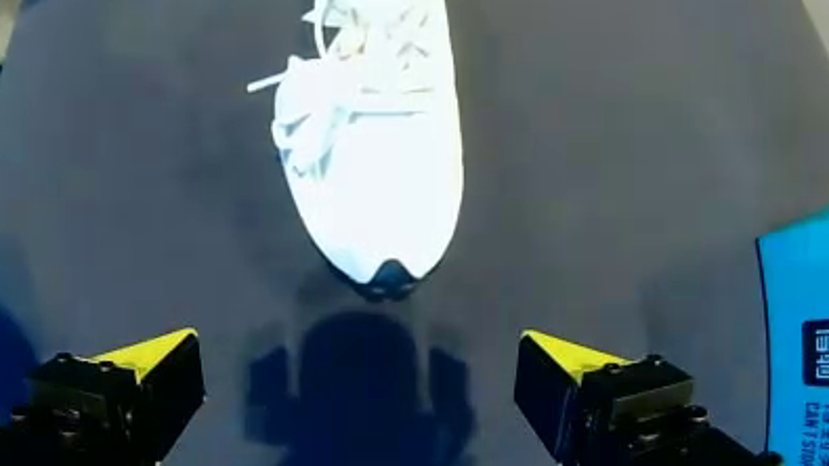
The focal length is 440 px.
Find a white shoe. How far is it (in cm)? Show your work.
Location: (366, 135)
Endpoints: (288, 66), (449, 49)
Span in pixels = √((449 - 288)² + (66 - 49)²) = 162 px
Real span ≈ 8.2 cm
Depth = focal length · real span / span in pixels = 440 · 8.2 / 162 = 22.3 cm
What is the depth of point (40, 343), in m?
0.24
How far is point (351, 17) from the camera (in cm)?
21.2
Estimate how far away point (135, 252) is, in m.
0.26
